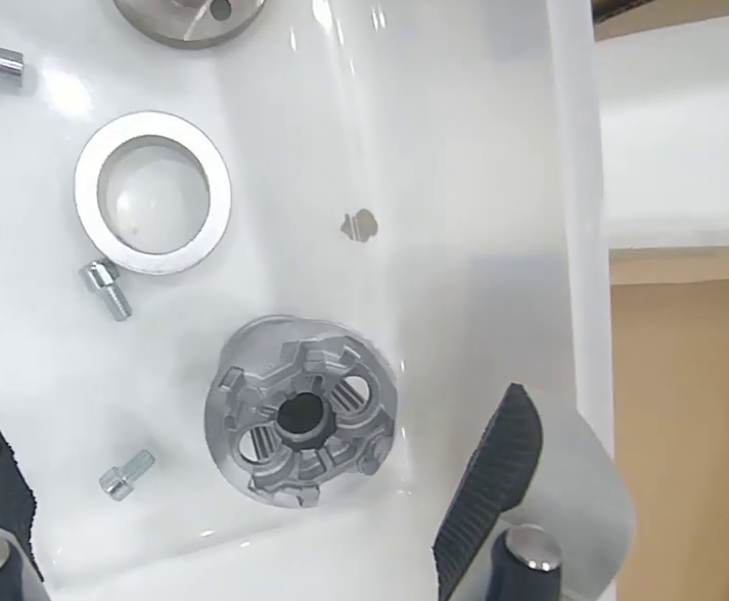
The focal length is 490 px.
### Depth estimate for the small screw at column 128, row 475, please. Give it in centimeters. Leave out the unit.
18.3

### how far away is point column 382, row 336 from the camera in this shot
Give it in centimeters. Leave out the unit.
20.6

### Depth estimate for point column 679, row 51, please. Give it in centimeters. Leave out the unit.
23.0

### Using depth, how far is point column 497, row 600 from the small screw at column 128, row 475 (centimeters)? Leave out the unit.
16.5

